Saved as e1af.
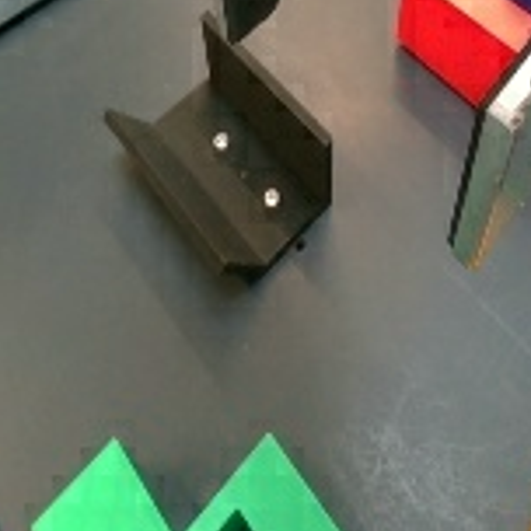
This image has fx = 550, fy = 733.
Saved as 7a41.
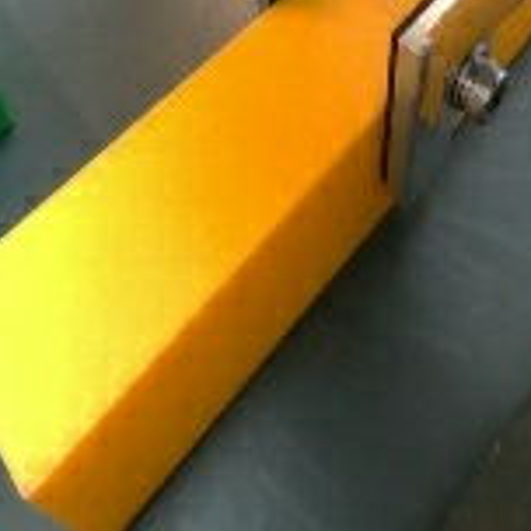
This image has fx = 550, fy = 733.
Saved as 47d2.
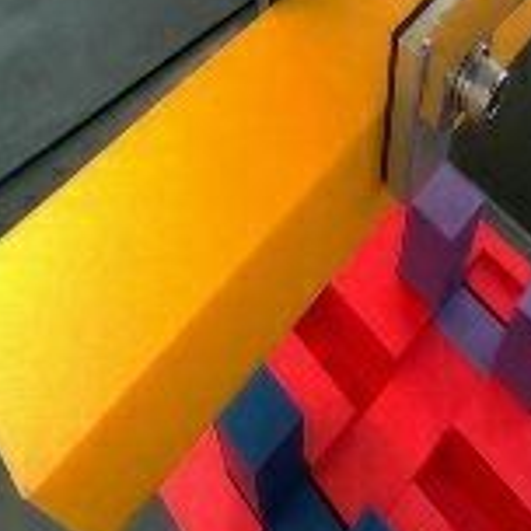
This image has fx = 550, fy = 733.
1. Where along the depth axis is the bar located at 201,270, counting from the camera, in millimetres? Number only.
101
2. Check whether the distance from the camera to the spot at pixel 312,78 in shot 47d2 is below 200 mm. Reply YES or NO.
YES
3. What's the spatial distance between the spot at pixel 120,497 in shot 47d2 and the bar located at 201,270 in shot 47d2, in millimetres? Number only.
37
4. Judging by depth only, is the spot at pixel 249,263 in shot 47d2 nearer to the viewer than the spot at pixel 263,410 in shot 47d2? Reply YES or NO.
YES
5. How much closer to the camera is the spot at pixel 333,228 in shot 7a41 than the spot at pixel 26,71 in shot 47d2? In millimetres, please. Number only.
335
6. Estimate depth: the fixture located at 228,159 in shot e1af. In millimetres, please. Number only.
370
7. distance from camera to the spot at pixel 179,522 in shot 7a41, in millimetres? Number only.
125
